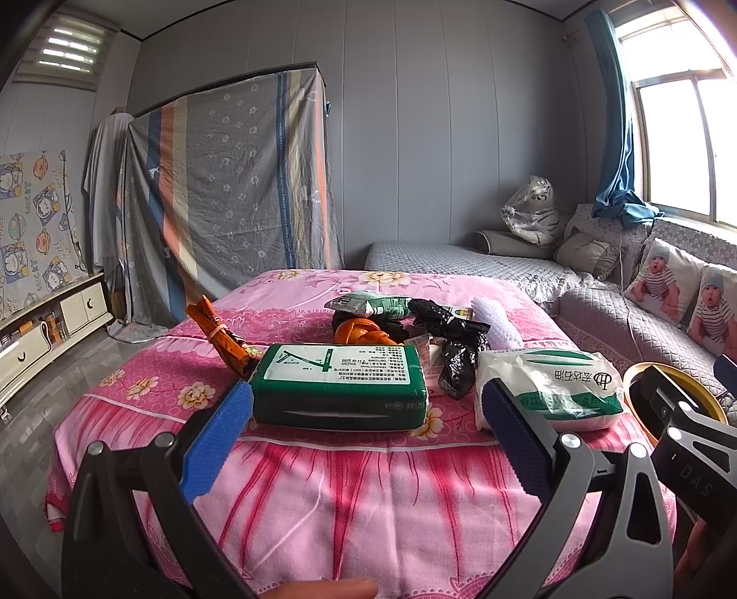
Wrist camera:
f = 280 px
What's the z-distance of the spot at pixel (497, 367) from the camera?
0.8ft

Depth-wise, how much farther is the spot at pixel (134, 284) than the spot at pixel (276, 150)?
0.7ft

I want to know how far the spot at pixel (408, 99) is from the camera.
5.6ft

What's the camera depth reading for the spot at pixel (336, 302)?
1.4ft

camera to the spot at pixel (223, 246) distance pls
5.1ft

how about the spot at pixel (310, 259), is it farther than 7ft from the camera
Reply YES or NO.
NO

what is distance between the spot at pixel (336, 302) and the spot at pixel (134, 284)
6.8ft

